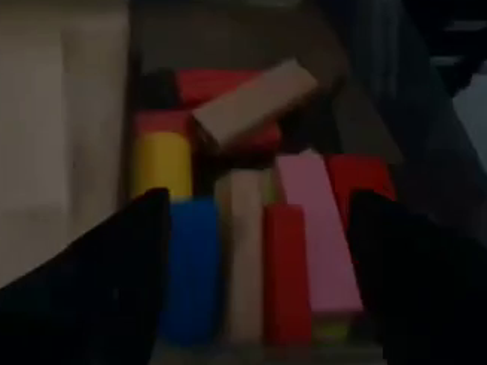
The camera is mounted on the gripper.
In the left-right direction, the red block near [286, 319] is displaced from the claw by 1.3 cm to the right.
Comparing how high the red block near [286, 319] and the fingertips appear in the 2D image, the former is lower.
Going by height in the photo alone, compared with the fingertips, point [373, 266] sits lower.
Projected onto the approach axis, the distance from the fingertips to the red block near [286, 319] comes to 3.5 cm.
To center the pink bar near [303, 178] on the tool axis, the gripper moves 2.5 cm to the right and 3.3 cm down.
